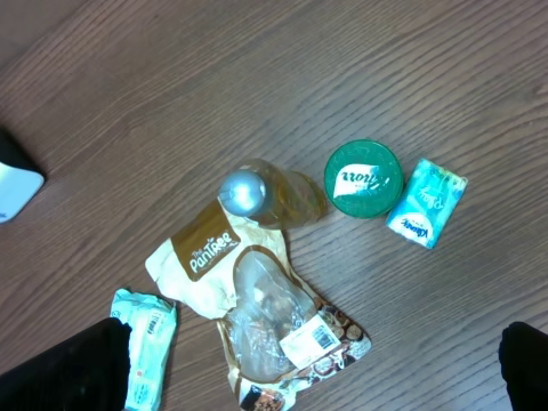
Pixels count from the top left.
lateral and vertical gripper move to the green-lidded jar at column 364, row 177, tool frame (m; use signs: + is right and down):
[0.031, 0.034]
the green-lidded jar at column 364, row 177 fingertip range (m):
0.214
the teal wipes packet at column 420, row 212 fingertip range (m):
0.275
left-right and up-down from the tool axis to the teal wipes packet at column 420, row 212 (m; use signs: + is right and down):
[0.090, 0.083]
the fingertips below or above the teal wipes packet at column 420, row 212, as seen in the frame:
below
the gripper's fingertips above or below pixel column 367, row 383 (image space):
above
